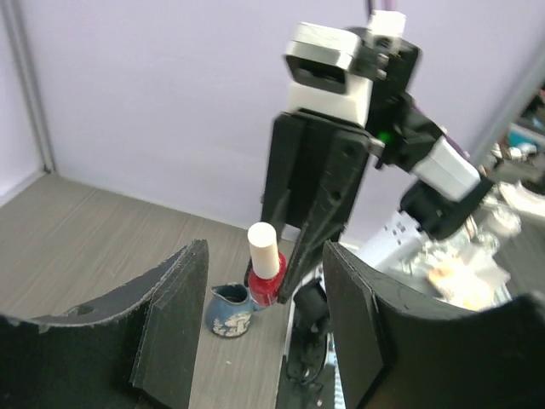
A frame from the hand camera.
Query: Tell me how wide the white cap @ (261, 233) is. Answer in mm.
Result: 15 mm
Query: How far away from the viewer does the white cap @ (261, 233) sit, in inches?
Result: 7.2 in
